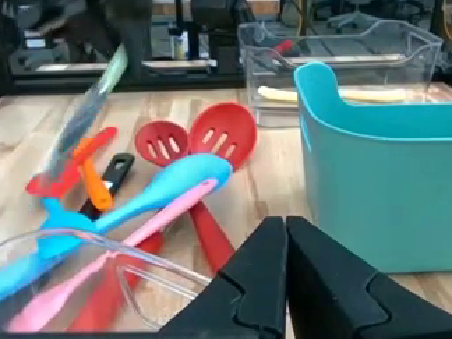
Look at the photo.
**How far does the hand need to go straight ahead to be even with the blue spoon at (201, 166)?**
284 millimetres

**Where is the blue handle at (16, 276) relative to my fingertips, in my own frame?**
174 millimetres to the left, 129 millimetres down and 173 millimetres forward

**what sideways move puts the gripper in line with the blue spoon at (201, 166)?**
54 millimetres to the left

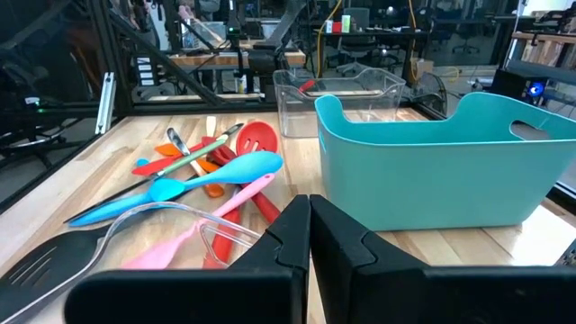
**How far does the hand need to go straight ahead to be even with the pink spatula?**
143 millimetres

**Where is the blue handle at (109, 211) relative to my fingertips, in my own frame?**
220 millimetres to the left, 121 millimetres down and 206 millimetres forward

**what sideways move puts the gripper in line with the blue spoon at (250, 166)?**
59 millimetres to the left

